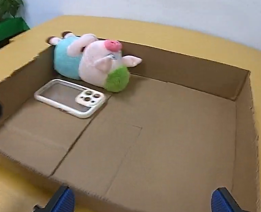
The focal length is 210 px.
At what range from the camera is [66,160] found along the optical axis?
0.30 meters

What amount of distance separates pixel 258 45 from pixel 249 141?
74.1 centimetres

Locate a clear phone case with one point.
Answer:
[72, 98]

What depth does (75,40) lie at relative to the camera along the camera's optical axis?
416 mm

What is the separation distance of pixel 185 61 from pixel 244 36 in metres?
0.57

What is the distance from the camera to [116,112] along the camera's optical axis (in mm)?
388

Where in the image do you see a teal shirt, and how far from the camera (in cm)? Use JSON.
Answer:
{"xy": [66, 57], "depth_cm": 41.9}

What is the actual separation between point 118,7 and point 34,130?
80.9 cm

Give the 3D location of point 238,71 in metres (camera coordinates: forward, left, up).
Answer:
(0.393, -0.223, 0.078)

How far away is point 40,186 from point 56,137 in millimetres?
96

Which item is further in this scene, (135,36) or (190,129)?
(135,36)

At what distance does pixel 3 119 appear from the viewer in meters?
0.36

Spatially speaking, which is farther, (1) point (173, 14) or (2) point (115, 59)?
(1) point (173, 14)

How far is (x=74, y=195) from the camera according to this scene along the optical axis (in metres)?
0.21

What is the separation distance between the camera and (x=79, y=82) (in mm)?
458

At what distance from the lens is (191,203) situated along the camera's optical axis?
0.803 ft

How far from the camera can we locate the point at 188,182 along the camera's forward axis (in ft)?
0.89

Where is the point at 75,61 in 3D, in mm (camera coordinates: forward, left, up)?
(413, 112, 94)

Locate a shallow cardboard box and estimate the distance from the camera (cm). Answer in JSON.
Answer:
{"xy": [246, 134], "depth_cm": 28.7}
